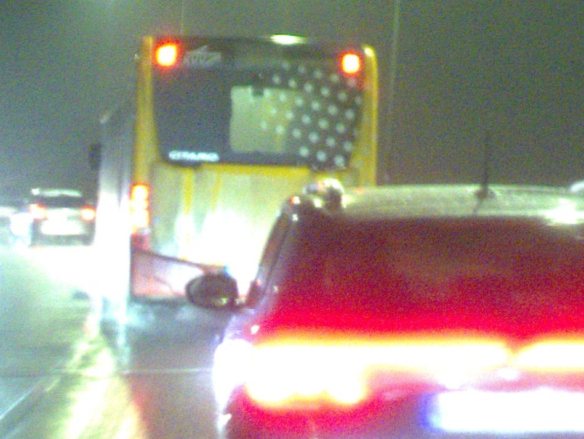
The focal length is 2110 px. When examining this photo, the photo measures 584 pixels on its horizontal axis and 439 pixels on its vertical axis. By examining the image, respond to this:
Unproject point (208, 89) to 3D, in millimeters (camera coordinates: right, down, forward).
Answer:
(-830, -1280, 21031)

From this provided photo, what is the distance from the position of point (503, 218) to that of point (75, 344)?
14779mm

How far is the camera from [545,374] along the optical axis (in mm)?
5747

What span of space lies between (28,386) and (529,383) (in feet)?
35.0

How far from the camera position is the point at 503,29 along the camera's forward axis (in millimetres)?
5789

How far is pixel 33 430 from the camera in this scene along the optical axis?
13.3 meters

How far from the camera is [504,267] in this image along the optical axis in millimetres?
5878

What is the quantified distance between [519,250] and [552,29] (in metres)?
0.61

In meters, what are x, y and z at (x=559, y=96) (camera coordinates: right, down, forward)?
(0.73, -0.33, 5.72)

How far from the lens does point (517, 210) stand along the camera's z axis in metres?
5.85

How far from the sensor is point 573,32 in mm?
5837

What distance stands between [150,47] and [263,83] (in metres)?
1.17

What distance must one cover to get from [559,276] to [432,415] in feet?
1.74

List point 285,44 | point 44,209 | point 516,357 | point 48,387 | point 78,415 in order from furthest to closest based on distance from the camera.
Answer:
point 44,209
point 285,44
point 48,387
point 78,415
point 516,357

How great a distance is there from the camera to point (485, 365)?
5.79 m

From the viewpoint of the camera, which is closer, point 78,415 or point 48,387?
point 78,415

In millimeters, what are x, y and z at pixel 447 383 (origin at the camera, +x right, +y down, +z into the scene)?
(426, 444, 5753)

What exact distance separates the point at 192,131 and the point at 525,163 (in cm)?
1528

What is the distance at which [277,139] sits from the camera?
69.1ft

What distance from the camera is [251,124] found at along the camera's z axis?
69.1ft

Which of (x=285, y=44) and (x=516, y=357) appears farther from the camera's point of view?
(x=285, y=44)

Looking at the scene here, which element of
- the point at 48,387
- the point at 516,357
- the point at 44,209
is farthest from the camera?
the point at 44,209

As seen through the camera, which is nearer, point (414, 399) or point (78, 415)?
point (414, 399)
